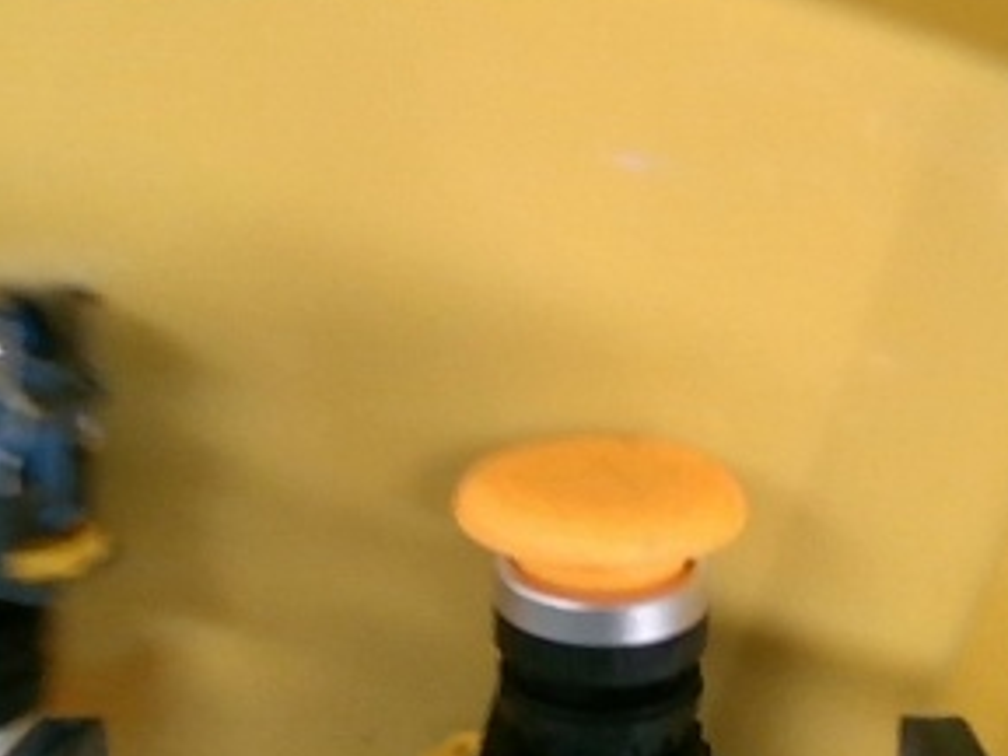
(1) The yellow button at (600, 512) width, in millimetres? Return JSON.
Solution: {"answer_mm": 39}
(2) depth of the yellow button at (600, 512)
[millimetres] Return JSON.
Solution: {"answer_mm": 177}
